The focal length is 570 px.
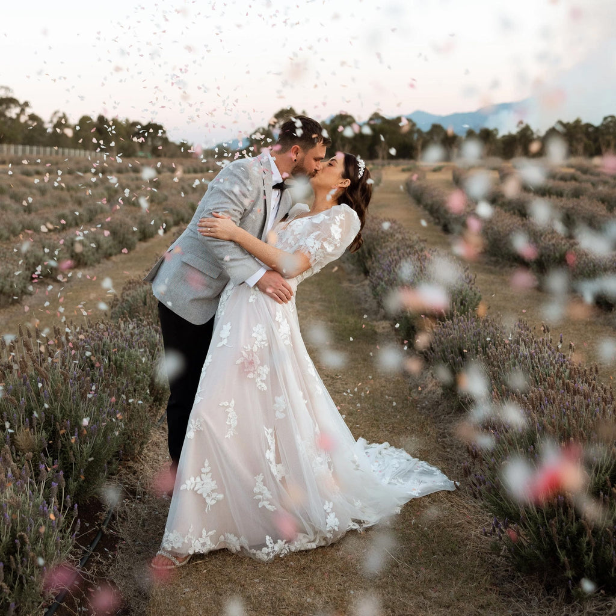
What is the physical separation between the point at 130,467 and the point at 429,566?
216cm

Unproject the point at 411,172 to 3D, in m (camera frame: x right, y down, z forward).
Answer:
(7.33, -9.59, 40.19)

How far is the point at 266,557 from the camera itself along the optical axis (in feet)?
9.93

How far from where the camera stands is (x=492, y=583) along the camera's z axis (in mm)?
2912

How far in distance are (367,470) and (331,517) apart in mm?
535

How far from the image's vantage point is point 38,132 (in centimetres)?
6228

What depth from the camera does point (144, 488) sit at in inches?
149

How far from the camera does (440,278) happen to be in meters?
7.07

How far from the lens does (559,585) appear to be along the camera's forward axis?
8.93 ft

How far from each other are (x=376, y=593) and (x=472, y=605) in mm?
464

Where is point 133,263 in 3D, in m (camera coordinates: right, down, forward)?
(-3.73, -0.95, 12.17)

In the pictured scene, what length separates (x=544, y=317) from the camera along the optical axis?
803 centimetres

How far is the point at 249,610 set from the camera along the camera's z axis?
275 cm

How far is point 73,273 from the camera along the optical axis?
1067 centimetres

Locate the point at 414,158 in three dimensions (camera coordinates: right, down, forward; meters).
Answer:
(10.99, -15.38, 58.53)

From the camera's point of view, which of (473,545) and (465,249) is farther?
(465,249)

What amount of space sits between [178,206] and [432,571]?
17769 millimetres

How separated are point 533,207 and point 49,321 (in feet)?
41.1

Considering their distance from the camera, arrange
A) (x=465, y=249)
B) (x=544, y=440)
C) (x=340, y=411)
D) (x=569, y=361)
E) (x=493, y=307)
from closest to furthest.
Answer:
(x=544, y=440) → (x=569, y=361) → (x=340, y=411) → (x=493, y=307) → (x=465, y=249)

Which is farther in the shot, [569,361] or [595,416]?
[569,361]

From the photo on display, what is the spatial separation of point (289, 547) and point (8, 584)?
139 centimetres

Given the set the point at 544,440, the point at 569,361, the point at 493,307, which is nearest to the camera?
the point at 544,440

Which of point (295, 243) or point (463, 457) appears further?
point (463, 457)
